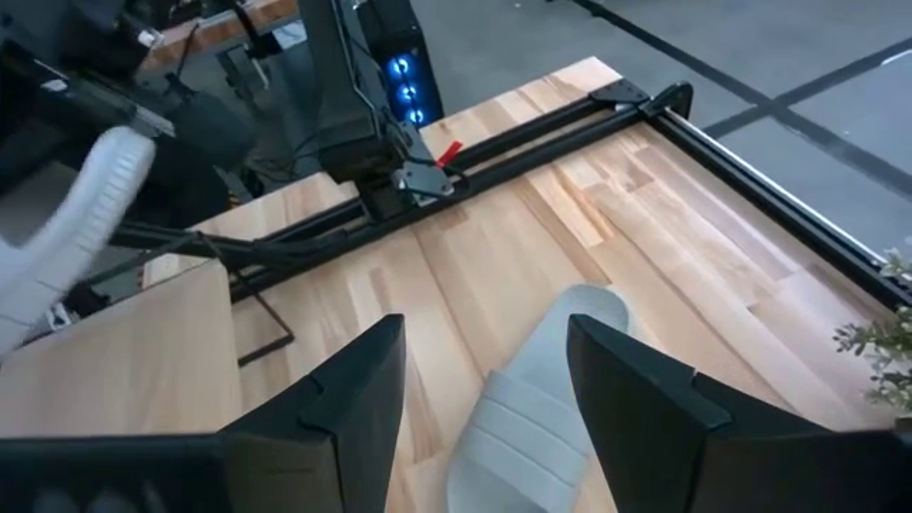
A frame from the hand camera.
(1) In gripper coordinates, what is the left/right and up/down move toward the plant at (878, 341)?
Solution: Right 26.3 centimetres, down 10.1 centimetres
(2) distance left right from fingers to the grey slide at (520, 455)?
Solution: Right 4.0 centimetres
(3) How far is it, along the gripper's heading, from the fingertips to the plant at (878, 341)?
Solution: 16.0 centimetres
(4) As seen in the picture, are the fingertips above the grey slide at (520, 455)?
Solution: Yes
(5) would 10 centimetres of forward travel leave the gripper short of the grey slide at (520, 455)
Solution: Yes
